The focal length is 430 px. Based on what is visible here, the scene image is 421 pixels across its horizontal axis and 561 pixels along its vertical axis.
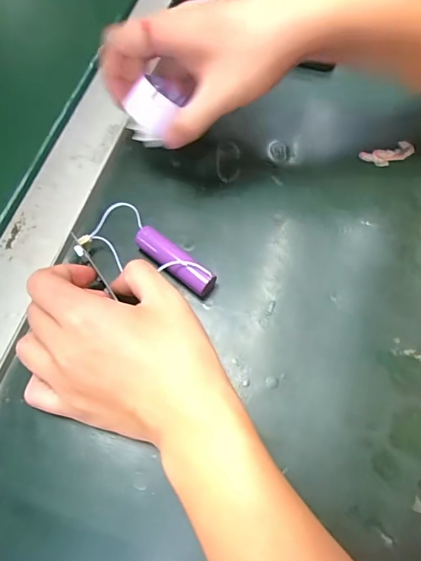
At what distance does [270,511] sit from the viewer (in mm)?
211

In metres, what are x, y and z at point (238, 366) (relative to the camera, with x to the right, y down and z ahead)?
(0.019, 0.059, 0.295)

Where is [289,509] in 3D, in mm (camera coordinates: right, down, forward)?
(39, 113, 215)

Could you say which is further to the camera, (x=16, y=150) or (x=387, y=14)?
(x=16, y=150)

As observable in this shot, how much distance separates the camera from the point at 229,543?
0.695ft

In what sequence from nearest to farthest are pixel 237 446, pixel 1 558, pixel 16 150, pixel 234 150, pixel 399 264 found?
pixel 237 446 < pixel 1 558 < pixel 399 264 < pixel 234 150 < pixel 16 150

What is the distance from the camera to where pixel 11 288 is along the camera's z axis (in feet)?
1.03

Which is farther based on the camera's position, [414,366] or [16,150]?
[16,150]

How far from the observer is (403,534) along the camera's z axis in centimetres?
25.4

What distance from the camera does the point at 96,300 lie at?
248mm

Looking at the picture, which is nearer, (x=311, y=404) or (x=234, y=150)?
(x=311, y=404)

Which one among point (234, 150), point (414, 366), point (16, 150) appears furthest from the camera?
point (16, 150)

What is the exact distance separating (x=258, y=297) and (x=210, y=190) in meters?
0.10

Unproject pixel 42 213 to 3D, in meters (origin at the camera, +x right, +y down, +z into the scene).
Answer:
(-0.130, -0.052, 0.336)

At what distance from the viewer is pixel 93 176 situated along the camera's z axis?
0.35 metres

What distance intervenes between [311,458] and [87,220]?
233 mm

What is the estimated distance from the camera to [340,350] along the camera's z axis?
0.30m

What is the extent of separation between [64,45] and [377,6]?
100.1cm

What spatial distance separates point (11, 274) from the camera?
317 mm

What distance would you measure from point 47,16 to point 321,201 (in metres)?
0.97

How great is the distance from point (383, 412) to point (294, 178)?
0.624ft

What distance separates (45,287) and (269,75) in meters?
0.19

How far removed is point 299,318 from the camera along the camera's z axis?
30.5 centimetres
